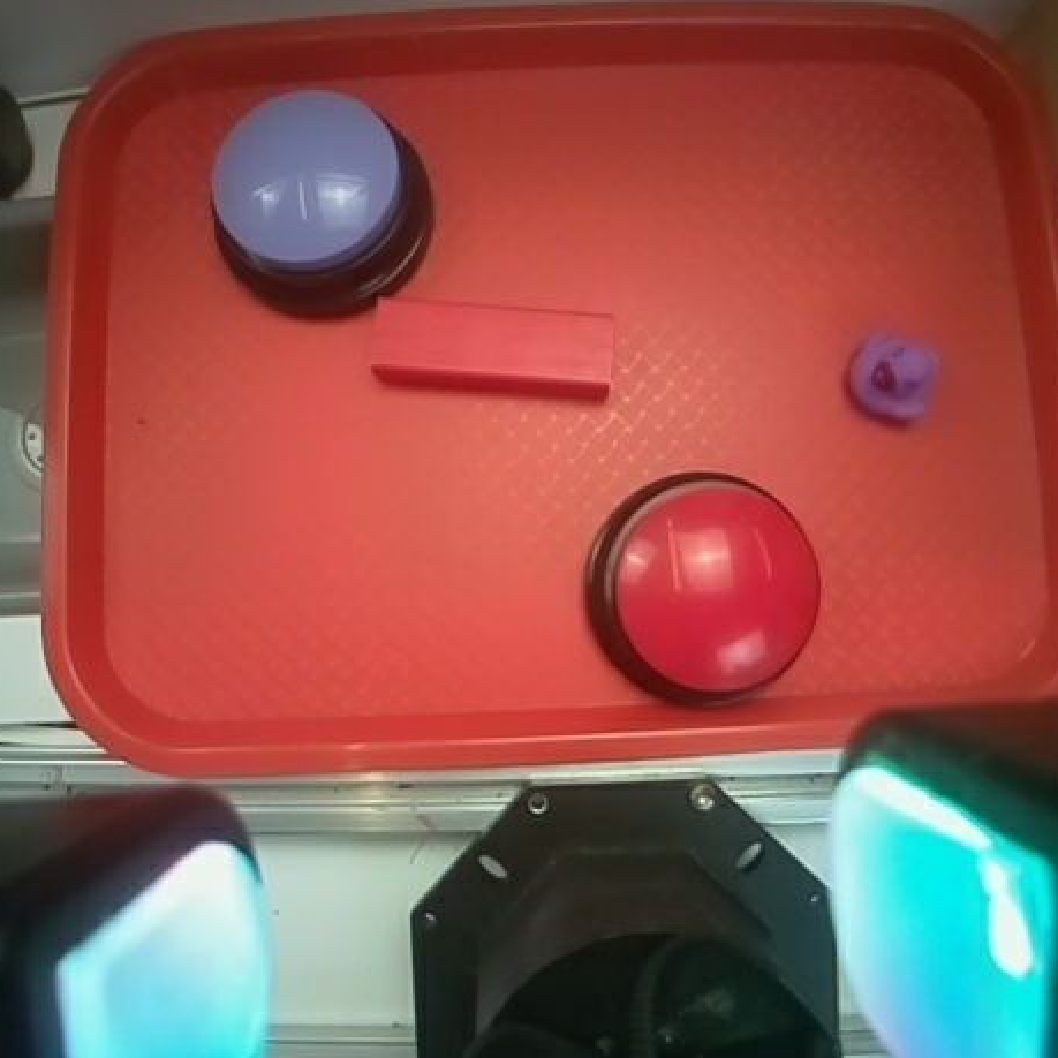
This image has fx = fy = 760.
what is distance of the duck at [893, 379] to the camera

About 29.2 cm from the camera.

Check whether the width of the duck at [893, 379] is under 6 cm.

Yes.

